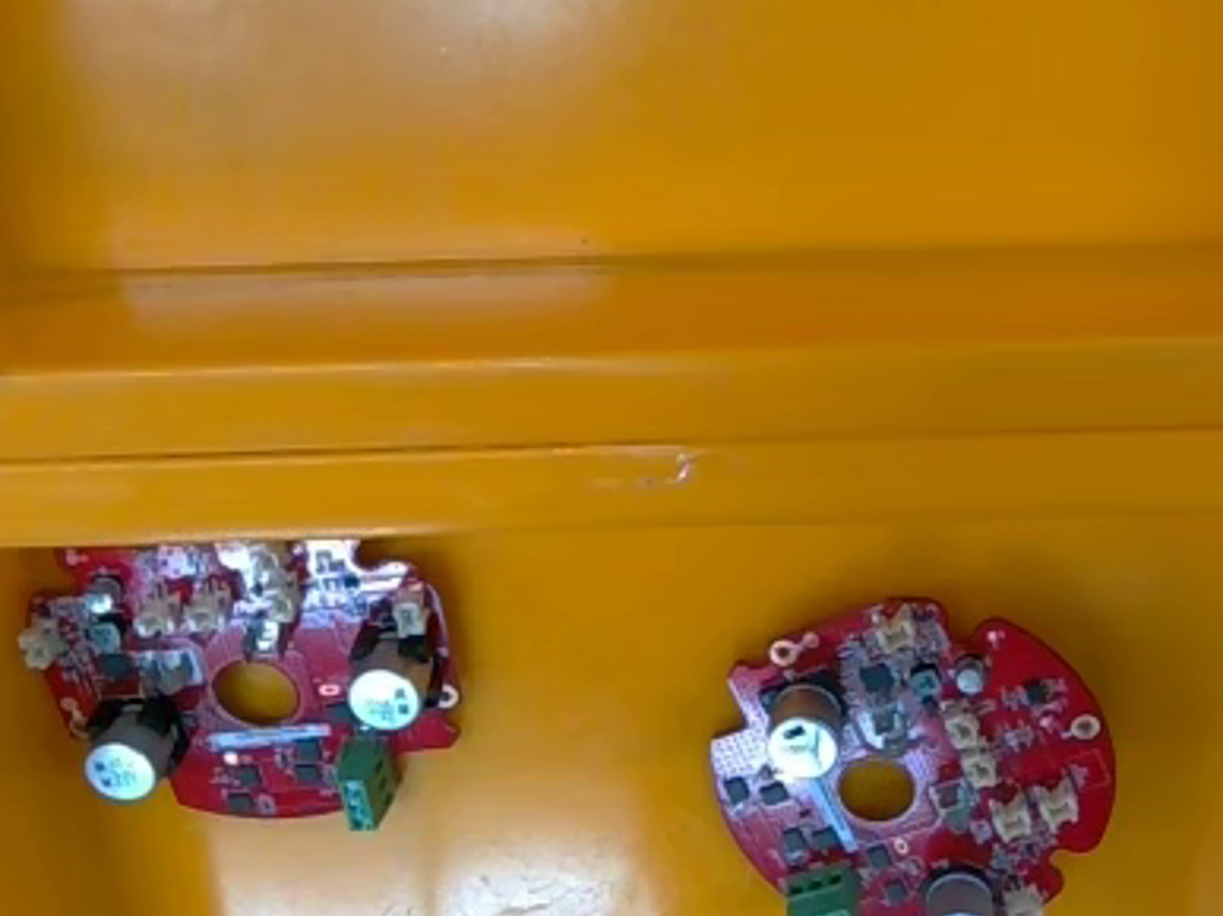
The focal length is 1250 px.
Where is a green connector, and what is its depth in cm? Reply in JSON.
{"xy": [813, 901], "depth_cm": 29.4}
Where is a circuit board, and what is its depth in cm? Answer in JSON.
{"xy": [867, 769], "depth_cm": 29.2}
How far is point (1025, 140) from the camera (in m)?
0.249
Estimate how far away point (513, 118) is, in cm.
24.6
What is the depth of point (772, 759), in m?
0.270
